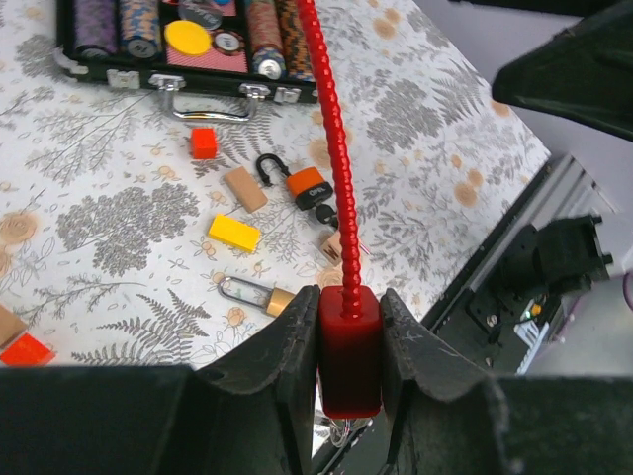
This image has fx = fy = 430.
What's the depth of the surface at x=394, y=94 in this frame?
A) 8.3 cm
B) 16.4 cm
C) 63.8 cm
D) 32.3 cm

C)

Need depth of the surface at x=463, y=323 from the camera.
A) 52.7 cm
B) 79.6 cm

A)

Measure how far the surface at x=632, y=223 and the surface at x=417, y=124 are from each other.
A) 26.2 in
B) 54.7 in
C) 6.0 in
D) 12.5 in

D)

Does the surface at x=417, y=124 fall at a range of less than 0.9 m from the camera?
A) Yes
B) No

A)

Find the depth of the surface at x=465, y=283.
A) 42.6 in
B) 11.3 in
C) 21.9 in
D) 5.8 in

C)

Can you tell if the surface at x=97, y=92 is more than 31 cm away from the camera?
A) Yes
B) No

A)

